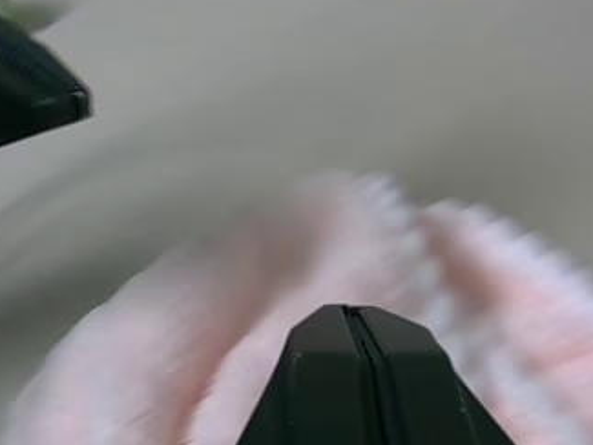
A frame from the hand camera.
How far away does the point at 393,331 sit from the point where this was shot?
around 83 millimeters
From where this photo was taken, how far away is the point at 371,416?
around 70 millimeters
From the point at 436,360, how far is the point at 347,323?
around 14 millimeters
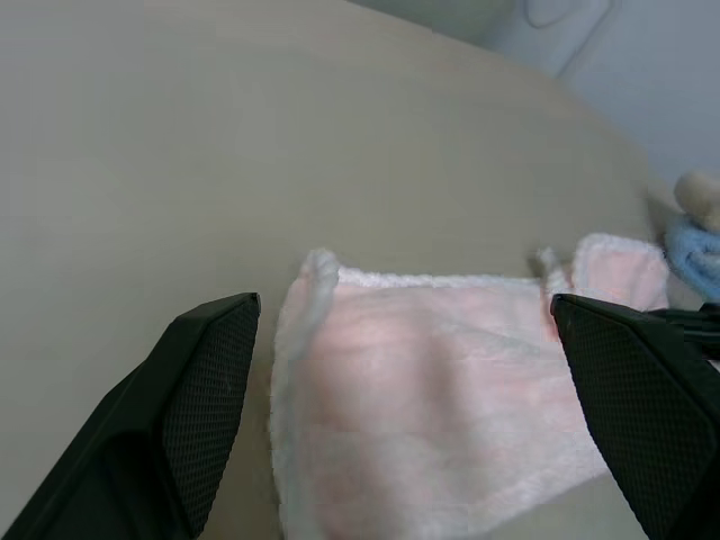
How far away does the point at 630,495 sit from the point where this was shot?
around 74 millimeters
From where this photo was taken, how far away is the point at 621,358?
around 76 millimeters
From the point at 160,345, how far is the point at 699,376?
around 81 millimeters
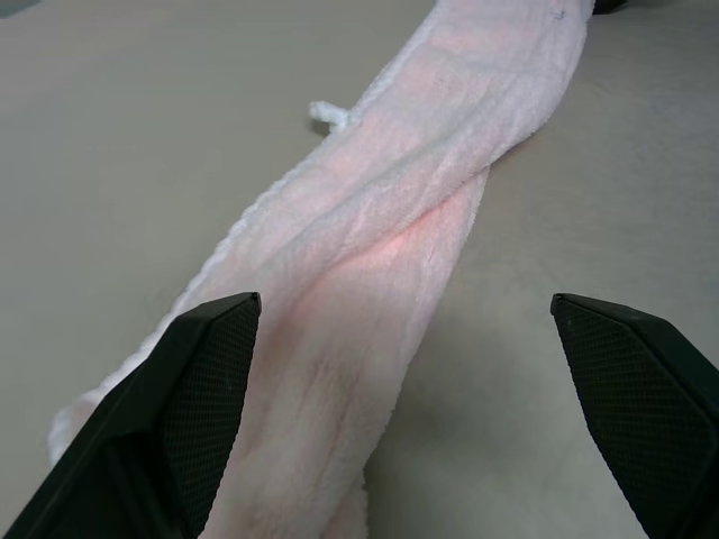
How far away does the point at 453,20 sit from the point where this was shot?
around 248 millimeters
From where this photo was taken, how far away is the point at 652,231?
around 190 millimeters
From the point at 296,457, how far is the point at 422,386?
around 55 millimeters
